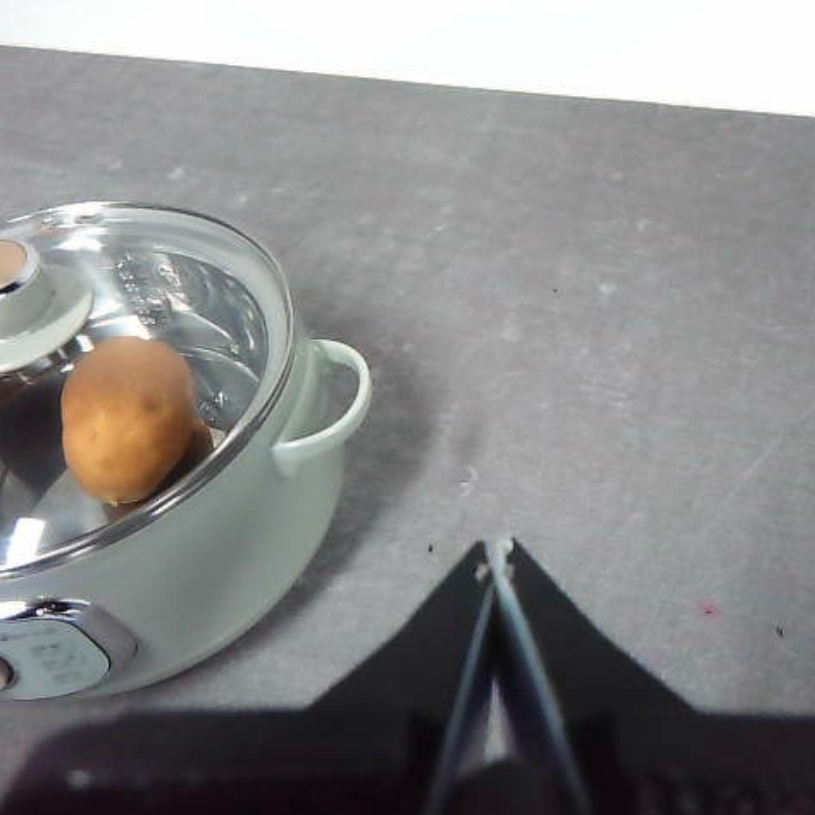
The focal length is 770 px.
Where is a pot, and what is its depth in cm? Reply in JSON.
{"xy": [192, 569], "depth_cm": 34.0}
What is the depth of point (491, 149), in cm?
71.6
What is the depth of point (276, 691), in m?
0.401
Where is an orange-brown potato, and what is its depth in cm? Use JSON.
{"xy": [124, 419], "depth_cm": 38.5}
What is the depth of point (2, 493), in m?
0.440
